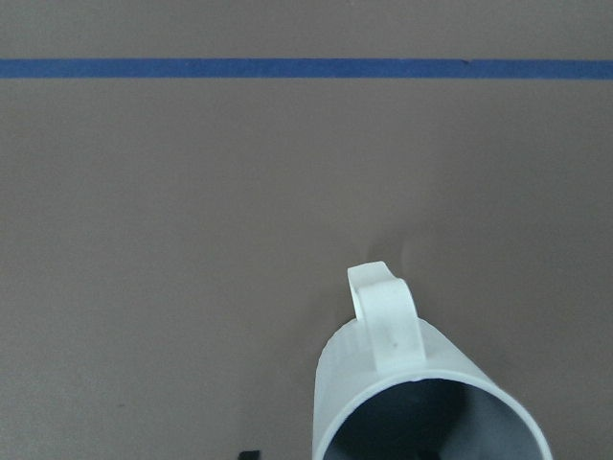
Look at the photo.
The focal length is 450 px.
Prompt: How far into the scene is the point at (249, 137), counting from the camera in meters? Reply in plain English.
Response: Maybe 0.235 m.

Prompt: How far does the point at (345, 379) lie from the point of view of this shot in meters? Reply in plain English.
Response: Approximately 0.186 m.

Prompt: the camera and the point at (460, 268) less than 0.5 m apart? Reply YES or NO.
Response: YES

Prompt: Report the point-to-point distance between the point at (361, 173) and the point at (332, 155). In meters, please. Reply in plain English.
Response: It comes to 0.018 m.

